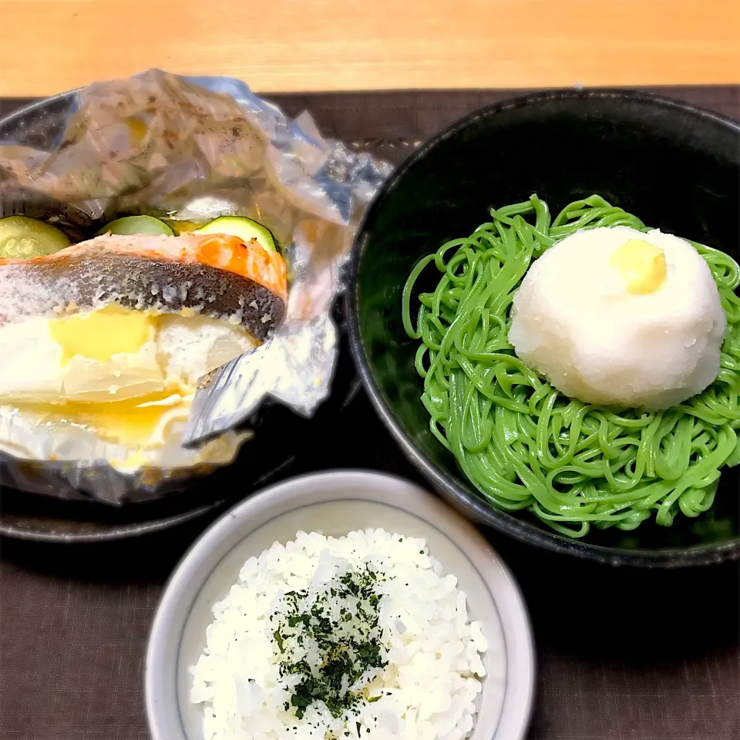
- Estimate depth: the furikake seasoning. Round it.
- Around 11 inches.
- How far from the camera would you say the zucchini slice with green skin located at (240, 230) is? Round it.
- Looks like 14 inches.
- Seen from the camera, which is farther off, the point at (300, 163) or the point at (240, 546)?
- It's the point at (300, 163).
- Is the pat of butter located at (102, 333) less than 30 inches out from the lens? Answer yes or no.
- Yes.
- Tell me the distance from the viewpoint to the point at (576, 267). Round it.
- That's 12 inches.
